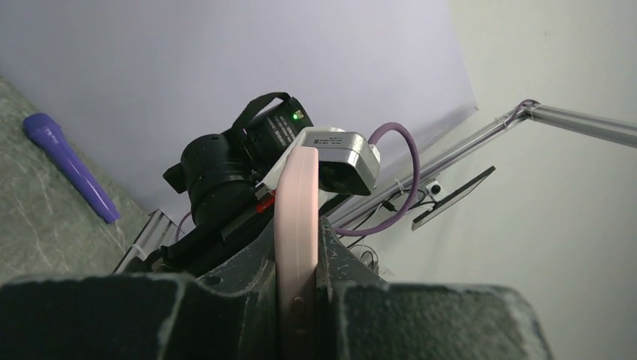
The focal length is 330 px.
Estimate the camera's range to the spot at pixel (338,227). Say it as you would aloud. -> eight hundred forty-four millimetres
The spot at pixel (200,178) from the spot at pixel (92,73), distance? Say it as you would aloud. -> six hundred one millimetres
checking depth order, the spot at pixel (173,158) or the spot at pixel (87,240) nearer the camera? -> the spot at pixel (87,240)
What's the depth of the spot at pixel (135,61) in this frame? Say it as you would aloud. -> six hundred seventy-three millimetres
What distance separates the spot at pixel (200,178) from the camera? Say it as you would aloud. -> two hundred fifty-six millimetres
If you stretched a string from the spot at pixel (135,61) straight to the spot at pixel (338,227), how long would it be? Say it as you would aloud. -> five hundred ninety-eight millimetres
